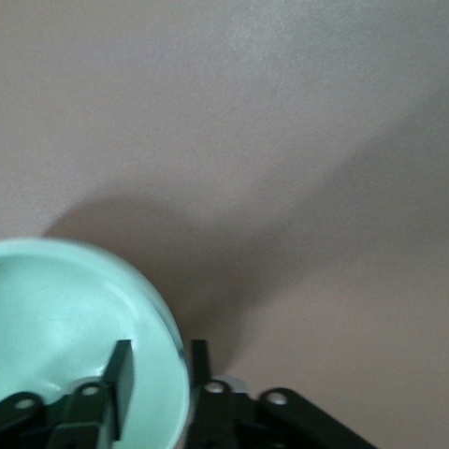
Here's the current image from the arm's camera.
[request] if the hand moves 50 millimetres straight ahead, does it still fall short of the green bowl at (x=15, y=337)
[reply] No
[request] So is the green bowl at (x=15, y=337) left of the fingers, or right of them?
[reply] Hmm, left.
